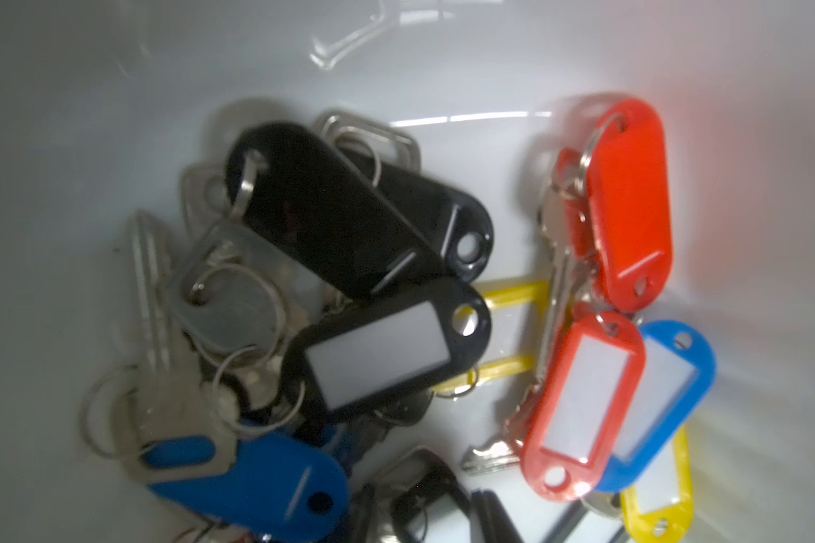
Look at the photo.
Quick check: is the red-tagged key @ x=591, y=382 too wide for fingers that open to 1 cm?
Yes.
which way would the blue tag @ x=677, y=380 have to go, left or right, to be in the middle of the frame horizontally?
Left.
